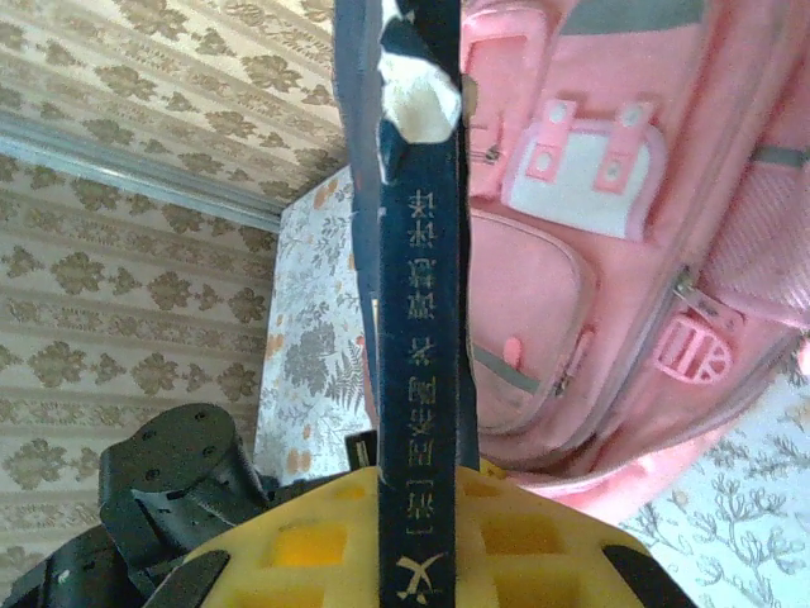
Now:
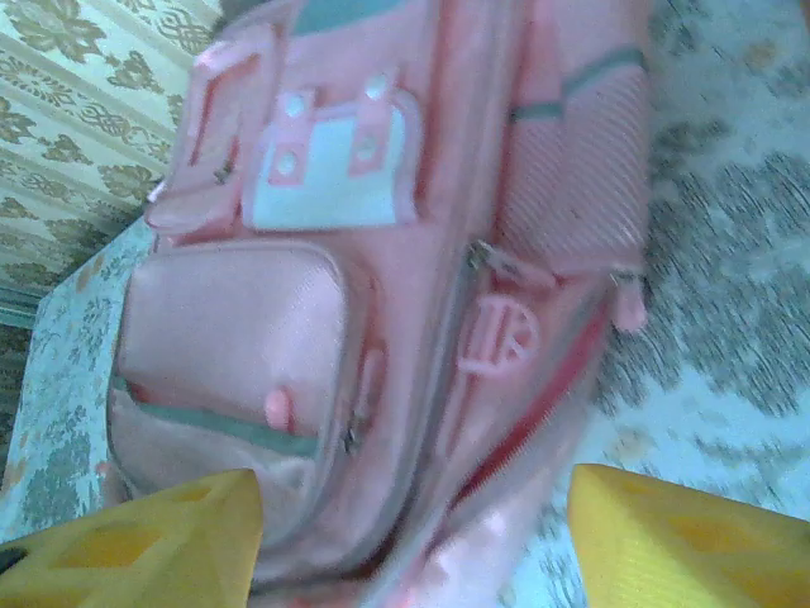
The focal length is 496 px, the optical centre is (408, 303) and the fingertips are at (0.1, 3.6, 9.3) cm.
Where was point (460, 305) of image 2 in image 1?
[661, 316]
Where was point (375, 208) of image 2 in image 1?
[610, 223]
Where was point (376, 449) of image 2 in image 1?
[575, 397]
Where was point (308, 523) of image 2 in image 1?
[520, 430]
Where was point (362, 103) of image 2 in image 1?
[616, 128]
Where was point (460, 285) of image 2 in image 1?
[665, 301]
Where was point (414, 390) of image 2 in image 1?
[613, 368]
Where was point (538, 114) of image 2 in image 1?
[780, 160]
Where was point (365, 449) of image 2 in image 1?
[568, 395]
